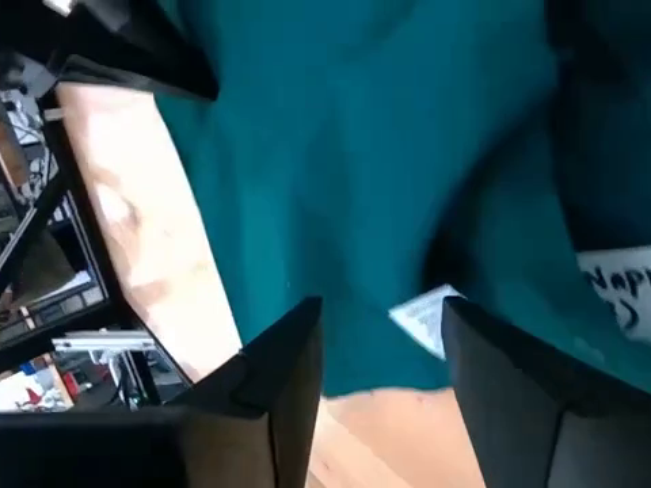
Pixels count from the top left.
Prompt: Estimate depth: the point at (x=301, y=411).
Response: It's 7.8 centimeters away.

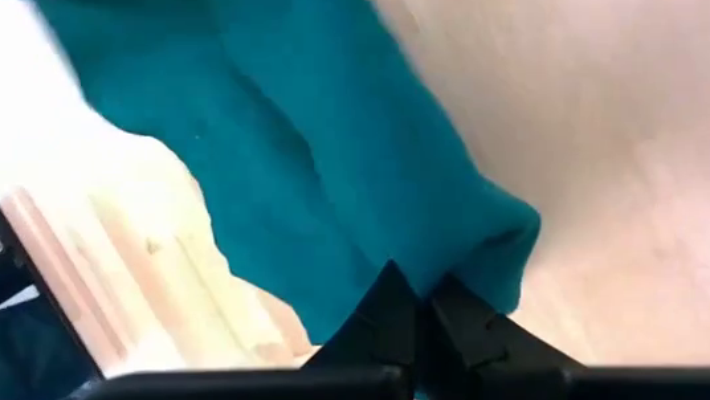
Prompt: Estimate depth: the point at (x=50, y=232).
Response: It's 43.0 centimeters away.

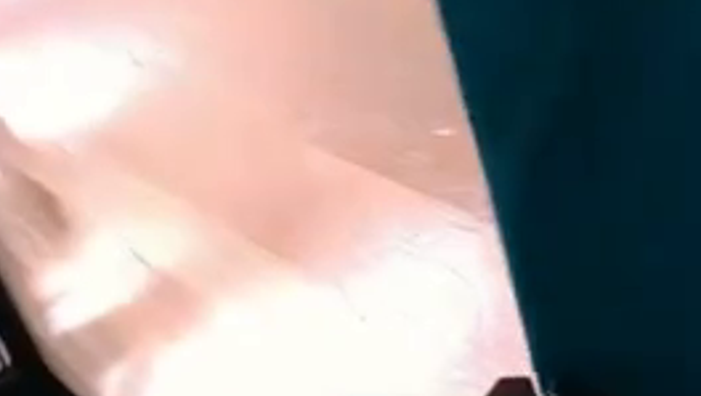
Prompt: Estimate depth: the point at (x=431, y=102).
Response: It's 16.9 centimeters away.

